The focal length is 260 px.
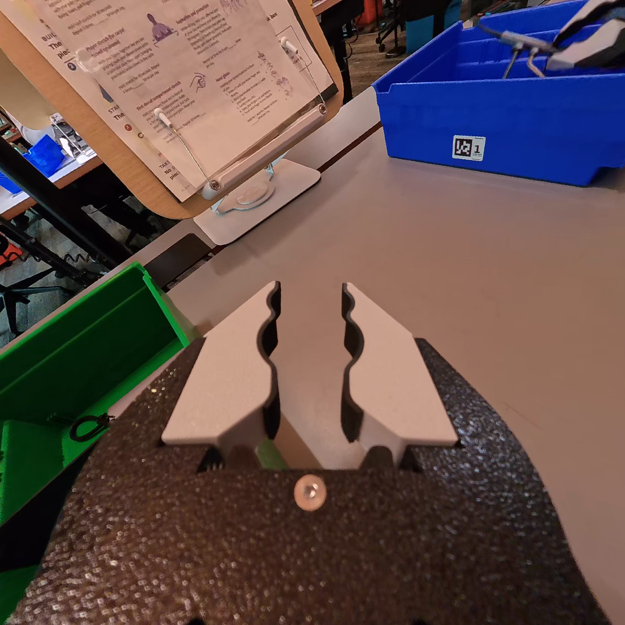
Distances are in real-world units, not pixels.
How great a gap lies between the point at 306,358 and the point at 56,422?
29.3 cm

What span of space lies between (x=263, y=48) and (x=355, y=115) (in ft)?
1.003

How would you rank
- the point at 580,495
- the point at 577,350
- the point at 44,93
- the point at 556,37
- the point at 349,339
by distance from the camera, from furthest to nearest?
the point at 556,37 > the point at 44,93 > the point at 577,350 > the point at 580,495 > the point at 349,339

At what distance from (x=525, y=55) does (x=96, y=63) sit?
0.554 meters

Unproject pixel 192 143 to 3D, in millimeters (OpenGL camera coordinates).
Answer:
(-141, 199, -308)

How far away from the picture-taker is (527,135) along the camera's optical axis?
0.935ft

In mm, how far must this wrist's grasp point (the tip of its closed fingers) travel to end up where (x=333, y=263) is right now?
190

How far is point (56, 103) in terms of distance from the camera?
258 mm

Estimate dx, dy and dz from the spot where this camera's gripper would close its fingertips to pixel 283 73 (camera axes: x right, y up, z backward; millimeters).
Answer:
(-38, 301, -193)

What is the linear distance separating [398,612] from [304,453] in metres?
0.194

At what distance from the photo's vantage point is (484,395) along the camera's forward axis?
20.3 centimetres

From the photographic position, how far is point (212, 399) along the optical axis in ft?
0.237

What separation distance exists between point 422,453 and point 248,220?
1.483ft

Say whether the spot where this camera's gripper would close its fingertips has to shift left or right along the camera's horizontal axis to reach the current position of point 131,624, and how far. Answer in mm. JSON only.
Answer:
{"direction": "left", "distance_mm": 25}

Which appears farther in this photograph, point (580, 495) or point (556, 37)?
point (556, 37)

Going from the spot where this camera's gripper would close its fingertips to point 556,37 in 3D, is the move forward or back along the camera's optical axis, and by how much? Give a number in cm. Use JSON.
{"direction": "forward", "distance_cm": 17.3}

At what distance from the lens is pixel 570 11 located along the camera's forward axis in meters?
0.330

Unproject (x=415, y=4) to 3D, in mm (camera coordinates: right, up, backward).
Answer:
(981, 2937, -2497)

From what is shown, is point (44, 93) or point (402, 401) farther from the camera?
point (44, 93)

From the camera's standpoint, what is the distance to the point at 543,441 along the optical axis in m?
0.177

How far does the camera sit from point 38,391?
10.63 inches

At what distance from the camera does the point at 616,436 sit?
0.168 m

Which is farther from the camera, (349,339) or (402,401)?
(349,339)

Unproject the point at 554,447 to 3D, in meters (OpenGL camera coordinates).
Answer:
(0.160, -0.089, -0.174)

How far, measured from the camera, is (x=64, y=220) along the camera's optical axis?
58.2cm

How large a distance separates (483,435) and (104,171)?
187.0cm

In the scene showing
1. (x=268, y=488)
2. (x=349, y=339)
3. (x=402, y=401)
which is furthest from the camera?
(x=349, y=339)
